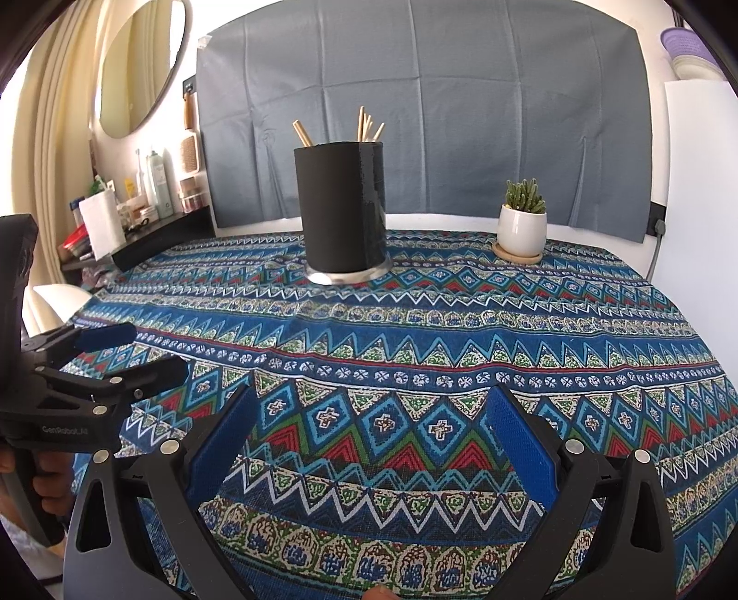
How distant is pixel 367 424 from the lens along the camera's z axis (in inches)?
6.48

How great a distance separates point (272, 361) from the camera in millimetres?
219

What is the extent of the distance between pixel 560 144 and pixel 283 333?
24.84 inches

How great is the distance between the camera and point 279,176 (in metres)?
0.604

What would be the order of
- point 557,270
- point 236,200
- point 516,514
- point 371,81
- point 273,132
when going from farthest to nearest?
1. point 236,200
2. point 273,132
3. point 371,81
4. point 557,270
5. point 516,514

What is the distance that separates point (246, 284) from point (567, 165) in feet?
2.151

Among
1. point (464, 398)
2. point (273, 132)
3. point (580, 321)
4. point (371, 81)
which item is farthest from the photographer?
point (273, 132)

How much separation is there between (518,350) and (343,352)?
0.478ft

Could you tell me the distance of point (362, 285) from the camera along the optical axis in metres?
0.329

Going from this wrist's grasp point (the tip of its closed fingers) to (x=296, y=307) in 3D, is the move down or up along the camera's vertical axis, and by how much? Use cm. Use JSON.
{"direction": "up", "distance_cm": 3.7}

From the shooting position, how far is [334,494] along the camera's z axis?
125 millimetres

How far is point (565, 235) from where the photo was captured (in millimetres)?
519

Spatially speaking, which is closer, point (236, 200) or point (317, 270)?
point (317, 270)

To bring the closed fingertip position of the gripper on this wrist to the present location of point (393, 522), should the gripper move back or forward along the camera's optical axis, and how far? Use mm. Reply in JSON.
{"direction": "back", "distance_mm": 20}

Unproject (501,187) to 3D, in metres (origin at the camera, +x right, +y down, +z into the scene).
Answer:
(0.280, -0.253, 0.510)

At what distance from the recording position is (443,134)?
0.482 metres

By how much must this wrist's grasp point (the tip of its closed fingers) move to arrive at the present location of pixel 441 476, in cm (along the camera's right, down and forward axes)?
(3.8, 5.4, 0.1)

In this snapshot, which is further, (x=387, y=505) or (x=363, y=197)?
(x=363, y=197)

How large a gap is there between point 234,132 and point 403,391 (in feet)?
2.377

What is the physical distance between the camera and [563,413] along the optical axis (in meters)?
0.150

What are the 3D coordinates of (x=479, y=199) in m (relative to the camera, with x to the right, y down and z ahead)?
(0.235, -0.229, 0.537)

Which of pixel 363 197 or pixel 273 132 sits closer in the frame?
pixel 363 197

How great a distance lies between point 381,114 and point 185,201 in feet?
1.861

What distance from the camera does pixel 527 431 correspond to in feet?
0.242

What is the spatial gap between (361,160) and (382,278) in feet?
0.463

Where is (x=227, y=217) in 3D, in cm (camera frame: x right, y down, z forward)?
(-39.4, -25.4, 69.4)

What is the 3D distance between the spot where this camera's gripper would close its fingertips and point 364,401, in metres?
0.059
